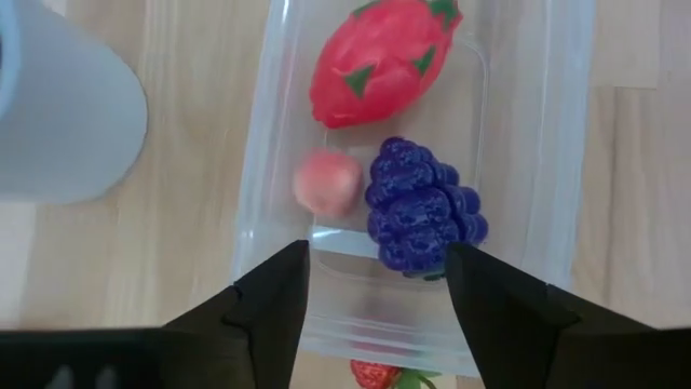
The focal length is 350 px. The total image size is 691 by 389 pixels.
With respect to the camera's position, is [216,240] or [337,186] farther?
[216,240]

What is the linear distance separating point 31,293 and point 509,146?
26.8 cm

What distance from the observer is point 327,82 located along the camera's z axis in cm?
14.4

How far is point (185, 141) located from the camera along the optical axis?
19.1cm

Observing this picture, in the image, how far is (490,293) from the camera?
0.079m

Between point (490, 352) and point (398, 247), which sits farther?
point (398, 247)

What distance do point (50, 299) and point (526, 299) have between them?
0.234 metres

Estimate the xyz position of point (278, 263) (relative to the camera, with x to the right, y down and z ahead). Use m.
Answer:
(-0.018, 0.016, 0.087)

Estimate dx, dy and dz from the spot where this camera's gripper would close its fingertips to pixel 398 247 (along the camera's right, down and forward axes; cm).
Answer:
(1.0, 0.0, 2.7)

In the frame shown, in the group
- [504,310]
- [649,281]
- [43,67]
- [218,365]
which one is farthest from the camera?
[649,281]

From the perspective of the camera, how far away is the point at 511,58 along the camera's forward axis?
18.4 centimetres

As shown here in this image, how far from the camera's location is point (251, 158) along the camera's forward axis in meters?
0.187

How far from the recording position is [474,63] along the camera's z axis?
18.5cm

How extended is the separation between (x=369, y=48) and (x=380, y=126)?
49mm

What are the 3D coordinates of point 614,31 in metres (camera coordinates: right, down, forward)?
(0.140, -0.087, 0.182)

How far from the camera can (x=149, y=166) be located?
19.1 centimetres

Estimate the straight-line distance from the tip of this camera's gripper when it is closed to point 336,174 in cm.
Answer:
5.6

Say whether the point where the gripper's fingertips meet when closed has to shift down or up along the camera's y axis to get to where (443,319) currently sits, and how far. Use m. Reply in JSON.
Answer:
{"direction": "down", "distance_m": 0.042}

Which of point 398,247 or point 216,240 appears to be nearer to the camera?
point 398,247

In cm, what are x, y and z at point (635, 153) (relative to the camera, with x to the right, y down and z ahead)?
(14.6, -2.2, 17.6)

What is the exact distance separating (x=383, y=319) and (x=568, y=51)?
170 mm

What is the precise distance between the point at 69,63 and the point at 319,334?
0.540 ft

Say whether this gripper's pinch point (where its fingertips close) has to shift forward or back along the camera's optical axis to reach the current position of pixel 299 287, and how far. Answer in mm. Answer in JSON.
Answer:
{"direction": "back", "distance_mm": 19}

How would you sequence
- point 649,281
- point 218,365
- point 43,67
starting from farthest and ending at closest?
point 649,281 > point 43,67 > point 218,365

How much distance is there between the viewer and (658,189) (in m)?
0.174

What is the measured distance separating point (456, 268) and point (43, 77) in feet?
0.533

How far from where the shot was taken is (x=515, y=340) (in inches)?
2.77
